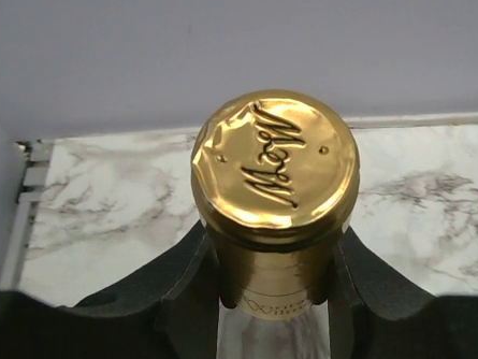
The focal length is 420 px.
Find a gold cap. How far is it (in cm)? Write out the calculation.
Pixel: (275, 175)
Endpoints: (197, 204), (353, 204)
Size in pixels = 353 - 197 = 156 px
Real size ~ 3.3 cm
Depth = focal length * real size / size in pixels = 420 * 3.3 / 156 = 8.9 cm
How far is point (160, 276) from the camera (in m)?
0.088
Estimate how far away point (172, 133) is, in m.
0.454
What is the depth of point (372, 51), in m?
0.403
